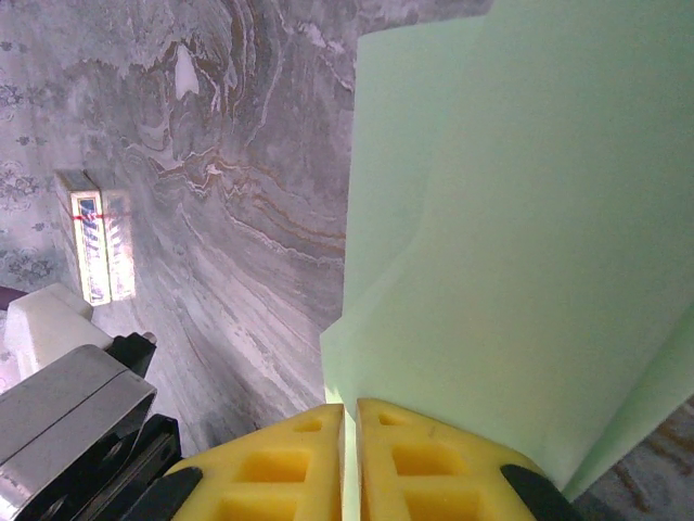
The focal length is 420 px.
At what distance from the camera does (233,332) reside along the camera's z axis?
15.2cm

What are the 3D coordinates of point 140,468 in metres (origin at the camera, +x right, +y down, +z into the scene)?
(-0.078, 0.078, 0.158)

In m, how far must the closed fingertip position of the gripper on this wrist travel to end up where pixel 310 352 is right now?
0.03

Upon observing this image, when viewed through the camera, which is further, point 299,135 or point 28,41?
point 28,41

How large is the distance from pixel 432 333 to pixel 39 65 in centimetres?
50.6

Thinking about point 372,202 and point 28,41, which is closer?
point 372,202

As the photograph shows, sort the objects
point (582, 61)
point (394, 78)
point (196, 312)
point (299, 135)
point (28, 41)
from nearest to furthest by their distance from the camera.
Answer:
1. point (582, 61)
2. point (394, 78)
3. point (299, 135)
4. point (196, 312)
5. point (28, 41)

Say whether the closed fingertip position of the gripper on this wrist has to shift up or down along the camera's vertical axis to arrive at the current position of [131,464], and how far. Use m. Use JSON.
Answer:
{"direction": "down", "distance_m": 0.042}

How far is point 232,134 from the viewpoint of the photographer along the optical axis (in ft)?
0.42

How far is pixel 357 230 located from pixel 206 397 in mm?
135

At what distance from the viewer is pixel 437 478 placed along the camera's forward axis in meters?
0.06

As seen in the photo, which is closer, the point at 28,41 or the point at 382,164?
the point at 382,164

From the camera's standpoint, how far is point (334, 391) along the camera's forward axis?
0.11 meters

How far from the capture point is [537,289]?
0.201ft

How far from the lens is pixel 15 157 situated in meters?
0.56

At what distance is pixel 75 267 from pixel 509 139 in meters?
0.34

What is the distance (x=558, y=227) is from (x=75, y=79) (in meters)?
0.34

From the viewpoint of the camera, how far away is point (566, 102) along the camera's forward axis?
0.180ft

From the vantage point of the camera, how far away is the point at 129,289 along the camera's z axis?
0.27m

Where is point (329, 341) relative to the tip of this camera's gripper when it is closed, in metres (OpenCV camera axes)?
(-0.006, -0.015, 0.013)

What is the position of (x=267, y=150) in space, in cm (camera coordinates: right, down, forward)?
(-2.2, -3.0, 11.4)

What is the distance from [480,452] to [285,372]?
0.236 feet

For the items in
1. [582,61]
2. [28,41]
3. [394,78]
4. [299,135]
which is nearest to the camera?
[582,61]

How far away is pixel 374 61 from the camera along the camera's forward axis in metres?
0.08

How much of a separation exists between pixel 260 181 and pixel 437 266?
0.213ft

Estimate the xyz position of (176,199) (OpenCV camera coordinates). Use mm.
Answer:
(-72, -26, 175)

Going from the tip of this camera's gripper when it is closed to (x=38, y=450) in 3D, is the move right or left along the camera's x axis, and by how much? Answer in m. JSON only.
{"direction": "left", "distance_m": 0.065}
